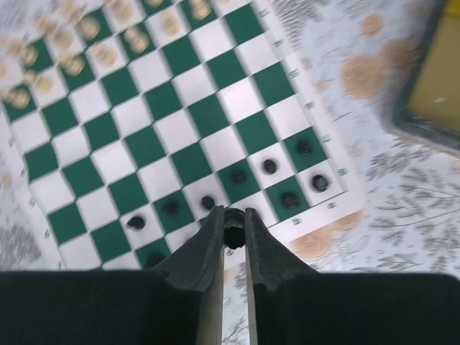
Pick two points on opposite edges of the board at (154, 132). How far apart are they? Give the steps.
Actual size ≈ 33.4 cm
Opposite edges: (16, 193), (303, 68)
Apparent size = √((303 − 16)² + (193 − 68)²) = 313 px
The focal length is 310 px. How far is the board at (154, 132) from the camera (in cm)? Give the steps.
Depth = focal length × actual size / apparent size = 310 × 33.4 / 313 = 33.1 cm
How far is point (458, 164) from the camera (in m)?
0.302
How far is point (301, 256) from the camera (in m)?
0.308
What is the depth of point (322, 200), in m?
0.309
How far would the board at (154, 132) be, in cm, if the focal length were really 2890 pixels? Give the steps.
Depth = focal length × actual size / apparent size = 2890 × 33.4 / 313 = 308.4 cm
